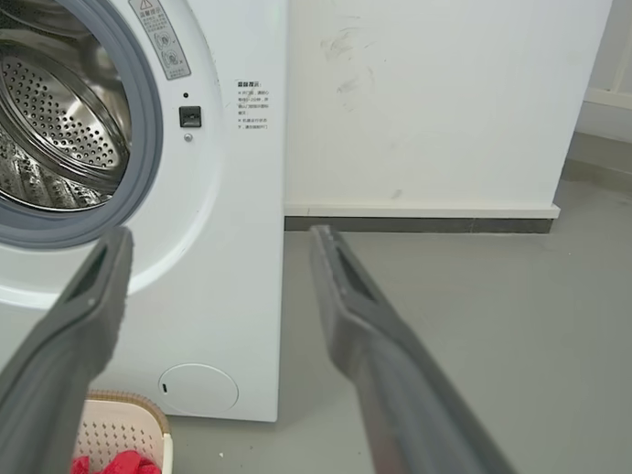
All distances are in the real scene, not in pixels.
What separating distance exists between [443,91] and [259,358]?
2.389ft

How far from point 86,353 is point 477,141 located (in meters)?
1.127

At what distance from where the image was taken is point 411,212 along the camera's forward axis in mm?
1176

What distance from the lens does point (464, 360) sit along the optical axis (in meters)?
0.868

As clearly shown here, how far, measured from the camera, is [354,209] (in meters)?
1.165

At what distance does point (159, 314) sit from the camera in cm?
55.5

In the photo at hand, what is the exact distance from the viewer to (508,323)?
96.3 centimetres

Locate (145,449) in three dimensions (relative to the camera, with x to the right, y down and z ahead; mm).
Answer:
(-221, 281, 571)

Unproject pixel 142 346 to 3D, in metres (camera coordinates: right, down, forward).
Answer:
(-0.232, 0.149, 0.582)

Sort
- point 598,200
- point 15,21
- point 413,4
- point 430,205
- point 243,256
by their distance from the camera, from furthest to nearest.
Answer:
point 598,200 > point 430,205 > point 413,4 > point 15,21 > point 243,256

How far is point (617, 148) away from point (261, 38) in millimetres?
1517

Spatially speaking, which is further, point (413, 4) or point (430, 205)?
point (430, 205)

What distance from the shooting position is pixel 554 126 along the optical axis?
1.107 metres

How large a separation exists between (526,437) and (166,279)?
1.900ft

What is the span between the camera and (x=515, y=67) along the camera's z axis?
3.379 feet

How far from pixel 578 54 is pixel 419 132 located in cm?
33.7

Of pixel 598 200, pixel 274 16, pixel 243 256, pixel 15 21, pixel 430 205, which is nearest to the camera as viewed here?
pixel 274 16

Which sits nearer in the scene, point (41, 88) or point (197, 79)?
point (197, 79)

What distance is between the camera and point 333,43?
3.157 feet

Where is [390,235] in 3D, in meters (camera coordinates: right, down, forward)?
(0.179, -0.005, 1.208)

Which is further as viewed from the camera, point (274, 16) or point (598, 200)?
point (598, 200)

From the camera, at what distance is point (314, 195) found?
114.2 cm

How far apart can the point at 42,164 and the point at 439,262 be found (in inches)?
34.59
